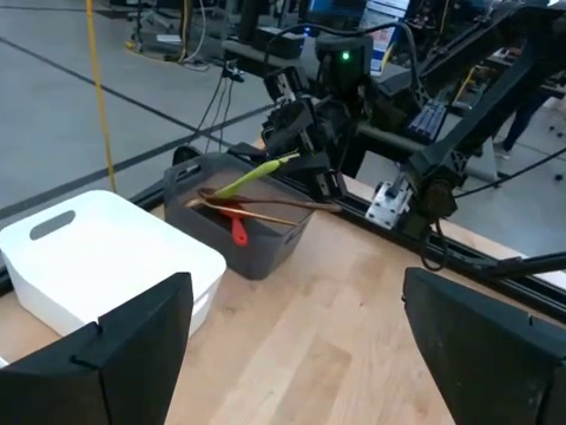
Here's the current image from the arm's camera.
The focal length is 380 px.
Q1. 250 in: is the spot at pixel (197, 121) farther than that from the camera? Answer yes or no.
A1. No.

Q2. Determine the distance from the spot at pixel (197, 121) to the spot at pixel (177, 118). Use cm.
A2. 16.1 cm.

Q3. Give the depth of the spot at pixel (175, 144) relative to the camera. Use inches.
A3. 104.6 in.

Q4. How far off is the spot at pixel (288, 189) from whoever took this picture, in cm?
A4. 58.1 cm.

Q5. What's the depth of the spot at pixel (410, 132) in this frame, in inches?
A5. 38.2 in.

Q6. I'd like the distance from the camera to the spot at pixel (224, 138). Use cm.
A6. 294.4 cm.

